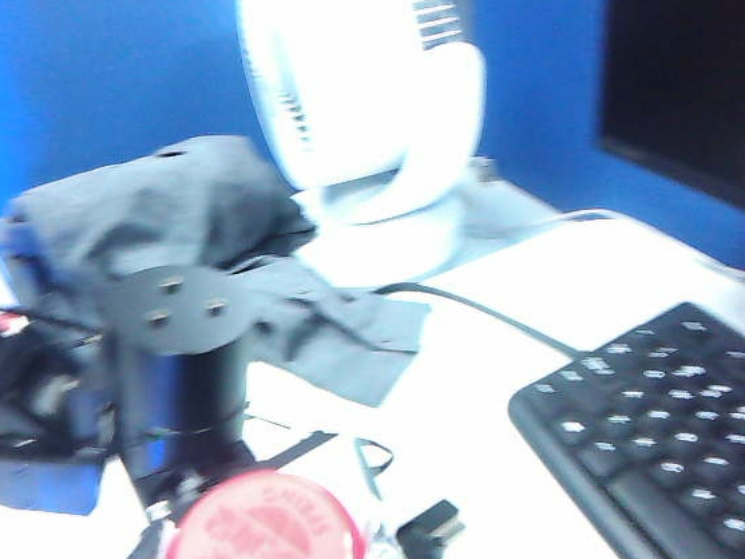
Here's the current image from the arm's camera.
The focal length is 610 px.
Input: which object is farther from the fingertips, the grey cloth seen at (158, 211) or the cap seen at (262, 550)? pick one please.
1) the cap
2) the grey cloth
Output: 2) the grey cloth
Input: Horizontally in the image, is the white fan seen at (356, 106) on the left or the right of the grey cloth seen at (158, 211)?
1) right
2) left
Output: 1) right
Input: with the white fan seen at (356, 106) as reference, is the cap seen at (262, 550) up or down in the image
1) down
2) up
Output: 1) down
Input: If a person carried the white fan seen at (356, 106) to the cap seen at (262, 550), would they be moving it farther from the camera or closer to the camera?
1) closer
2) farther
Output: 1) closer
